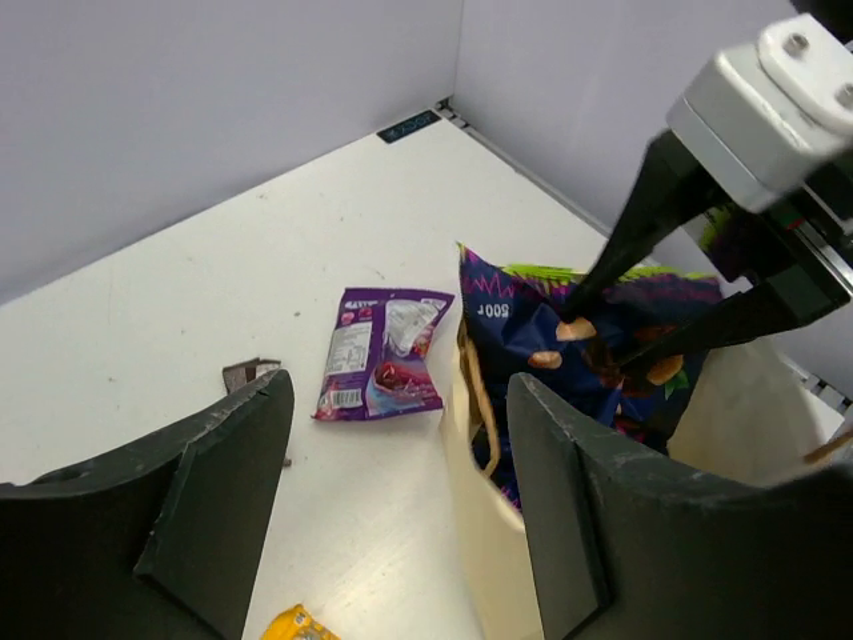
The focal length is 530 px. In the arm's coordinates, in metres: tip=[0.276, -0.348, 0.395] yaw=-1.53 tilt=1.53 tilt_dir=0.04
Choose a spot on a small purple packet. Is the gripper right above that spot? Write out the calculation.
Small purple packet: pixel (377, 376)
Spot straight below the gripper: (381, 606)
Error right in the picture ≈ -0.013 m
Error up in the picture ≈ 0.192 m
Picture right, in the arm's axes = (cos(yaw), sin(yaw)) = (cos(-1.53), sin(-1.53)) = (0.041, -0.999)
Picture up, in the arm's axes = (-sin(yaw), cos(yaw)) = (0.999, 0.041)
Move = error right × picture right + error up × picture up = -0.013 × (0.041, -0.999) + 0.192 × (0.999, 0.041) = (0.191, 0.021) m
New position = tip + move = (0.276, -0.348) + (0.191, 0.021) = (0.467, -0.327) m
Distance to move = √(0.191² + 0.021²) = 0.192 m
Lined up (within 0.02 m)? 0.192 ≥ 0.02, so no
